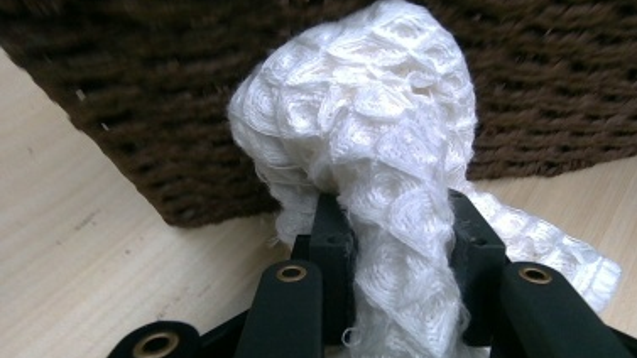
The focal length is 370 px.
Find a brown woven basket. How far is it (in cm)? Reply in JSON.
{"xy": [593, 59], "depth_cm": 13.4}
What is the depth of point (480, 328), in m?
0.079
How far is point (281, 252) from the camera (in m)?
0.166
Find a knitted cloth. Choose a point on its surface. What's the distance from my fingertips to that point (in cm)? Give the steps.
Where the fingertips would meet: at (389, 215), depth ≈ 11.4 cm
Knitted cloth: at (352, 110), depth ≈ 7.7 cm
Ahead = object depth - fingertip depth = 7.7 - 11.4 = -3.7 cm
Right of the fingertips ≈ -1.1 cm
Down from the fingertips ≈ -2.4 cm
Total distance = √(ahead² + right² + down²) = √((-3.7)² + (-1.1)² + (-2.4)²) = 4.5 cm
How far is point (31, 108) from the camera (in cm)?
19.1
